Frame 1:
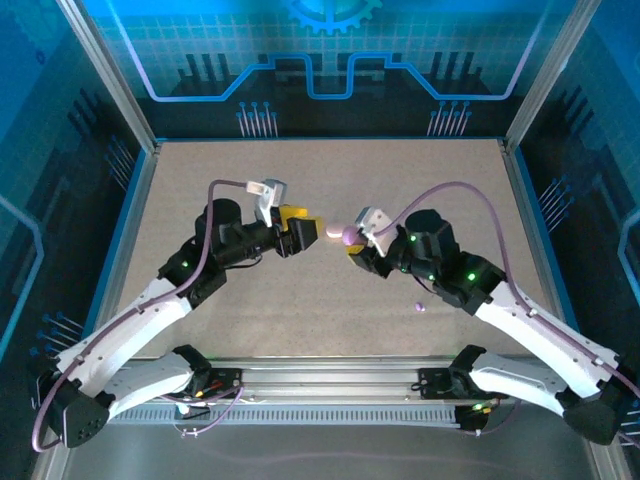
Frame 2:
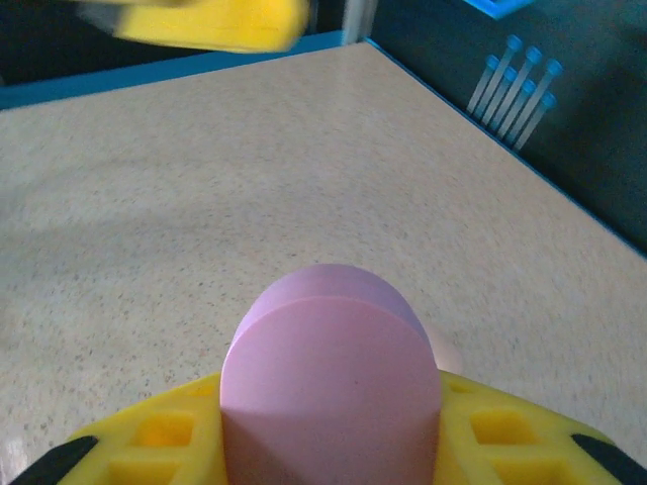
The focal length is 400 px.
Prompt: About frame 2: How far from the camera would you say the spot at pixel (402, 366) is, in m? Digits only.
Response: 0.067

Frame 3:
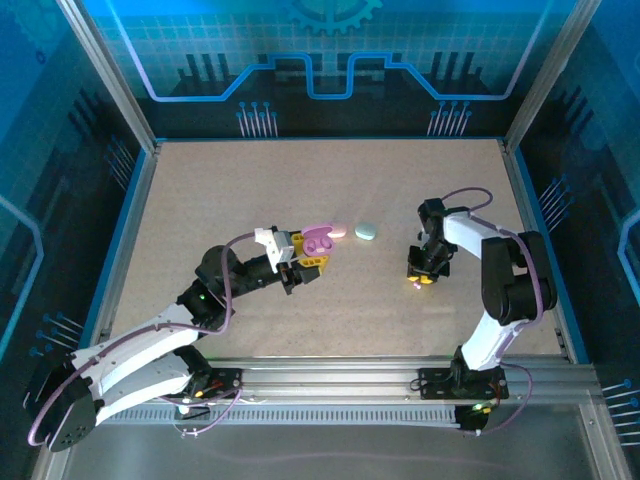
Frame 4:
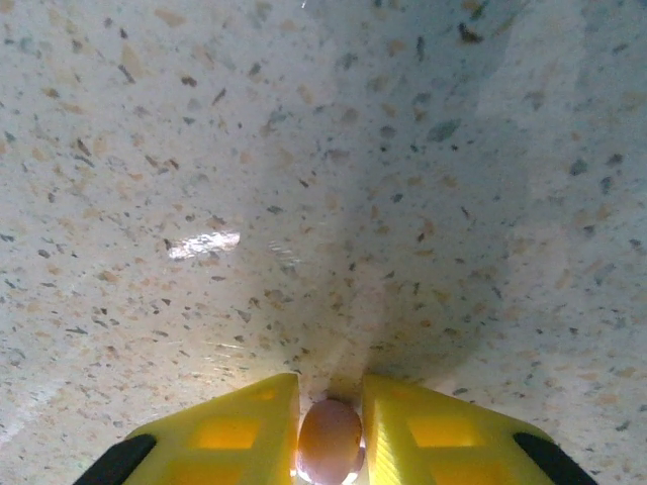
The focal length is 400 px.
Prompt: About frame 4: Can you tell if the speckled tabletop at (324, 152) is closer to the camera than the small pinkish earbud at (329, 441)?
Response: yep

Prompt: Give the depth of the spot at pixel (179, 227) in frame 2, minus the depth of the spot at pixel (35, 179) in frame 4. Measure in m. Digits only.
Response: 0.380

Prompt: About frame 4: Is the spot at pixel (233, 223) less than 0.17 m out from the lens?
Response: yep

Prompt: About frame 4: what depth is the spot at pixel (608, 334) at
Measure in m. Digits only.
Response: 0.073

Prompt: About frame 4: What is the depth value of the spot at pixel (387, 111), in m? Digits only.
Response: 0.057

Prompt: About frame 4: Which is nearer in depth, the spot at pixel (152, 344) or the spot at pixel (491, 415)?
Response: spot at pixel (491, 415)

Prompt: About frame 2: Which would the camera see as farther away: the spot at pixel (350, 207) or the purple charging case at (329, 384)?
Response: spot at pixel (350, 207)

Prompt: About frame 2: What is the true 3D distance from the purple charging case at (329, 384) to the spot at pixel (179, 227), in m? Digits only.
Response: 0.423

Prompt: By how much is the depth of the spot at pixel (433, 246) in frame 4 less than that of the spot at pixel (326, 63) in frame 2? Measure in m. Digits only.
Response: 0.660

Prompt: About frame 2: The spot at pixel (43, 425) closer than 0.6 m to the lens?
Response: yep

